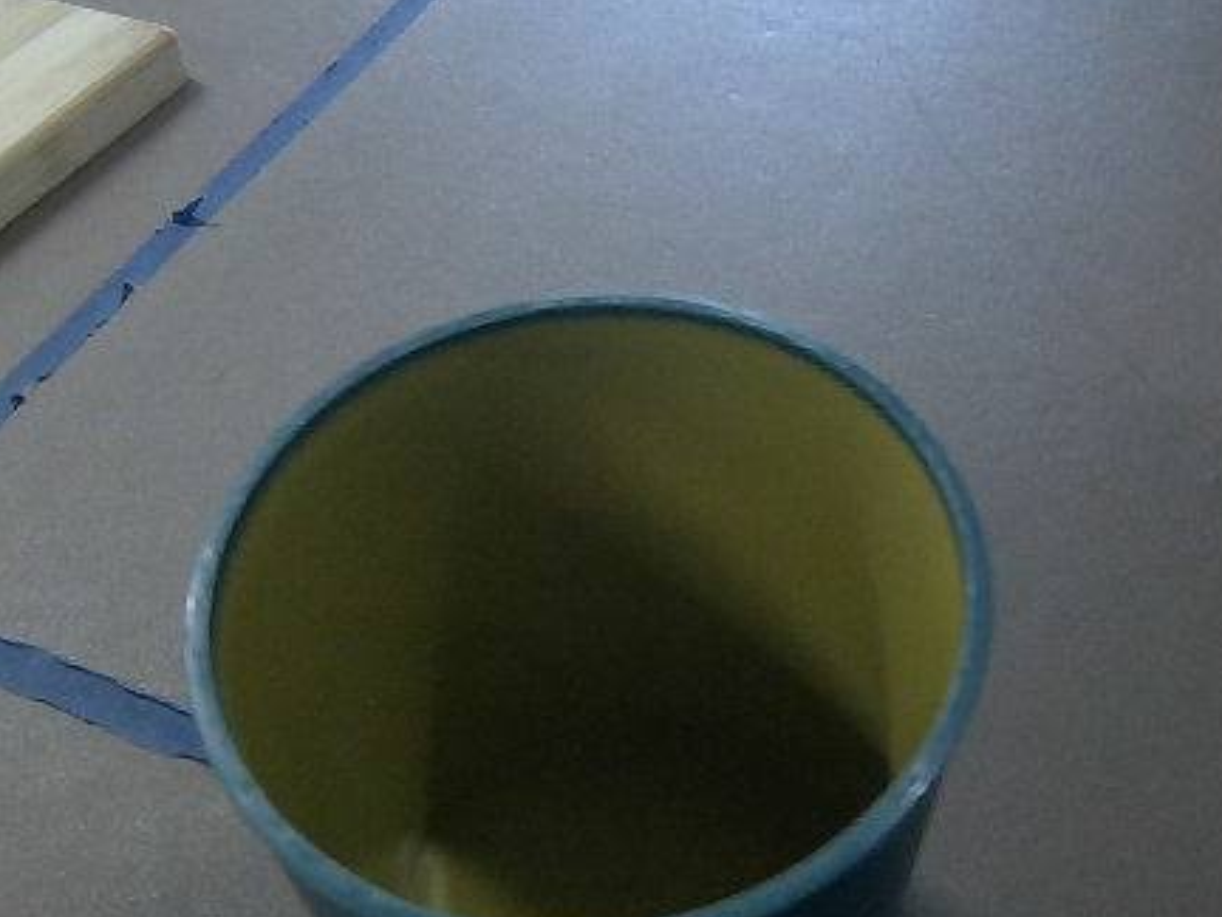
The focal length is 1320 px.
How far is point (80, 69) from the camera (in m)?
0.361
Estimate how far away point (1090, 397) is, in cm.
28.2
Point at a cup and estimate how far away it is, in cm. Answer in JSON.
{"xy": [595, 711], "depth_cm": 20.8}
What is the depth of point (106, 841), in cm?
22.0
